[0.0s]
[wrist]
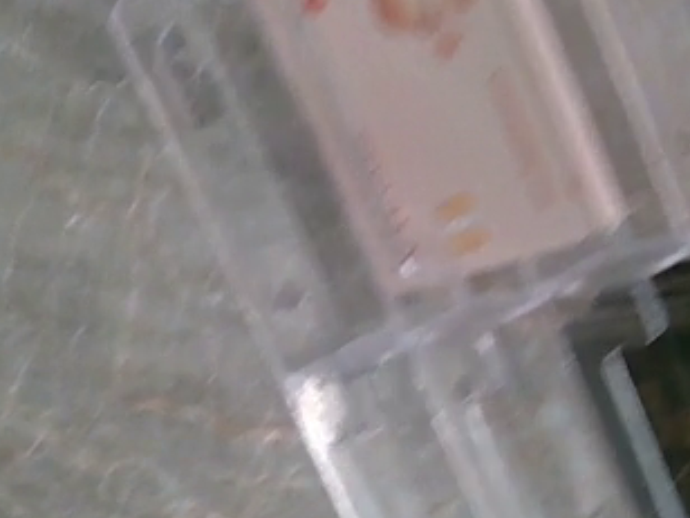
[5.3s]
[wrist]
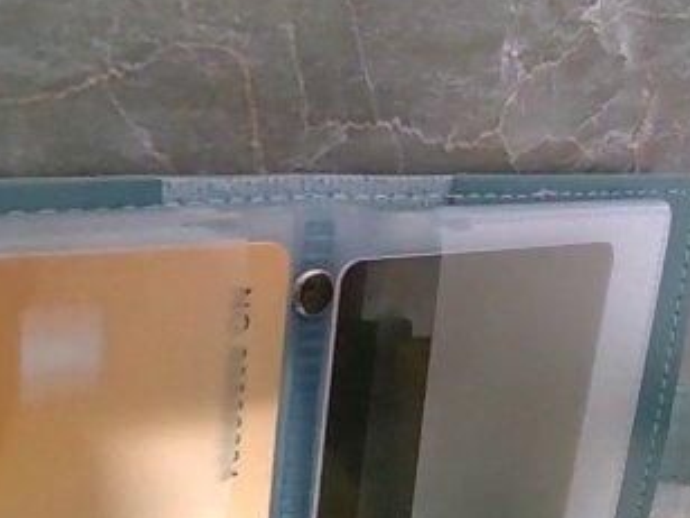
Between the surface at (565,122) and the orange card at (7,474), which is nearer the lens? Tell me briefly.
The orange card at (7,474).
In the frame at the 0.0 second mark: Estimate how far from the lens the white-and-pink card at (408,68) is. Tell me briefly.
Estimated at 17.9cm.
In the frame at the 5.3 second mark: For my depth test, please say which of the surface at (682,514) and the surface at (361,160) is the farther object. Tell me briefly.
The farther one is the surface at (682,514).
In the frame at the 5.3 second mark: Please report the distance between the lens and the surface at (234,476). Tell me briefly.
It's about 10.9cm away.
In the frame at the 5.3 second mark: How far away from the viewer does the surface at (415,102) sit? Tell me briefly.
That's 12.3cm.
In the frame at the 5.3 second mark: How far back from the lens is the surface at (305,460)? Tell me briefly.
Roughly 11.6cm from the viewpoint.
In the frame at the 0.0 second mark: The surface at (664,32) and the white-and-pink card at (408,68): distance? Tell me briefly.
Around 12.3cm.
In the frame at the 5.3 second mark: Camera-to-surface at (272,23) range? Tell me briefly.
Roughly 10.8cm from the viewpoint.
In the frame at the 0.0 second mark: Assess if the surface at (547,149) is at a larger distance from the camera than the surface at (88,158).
Nope
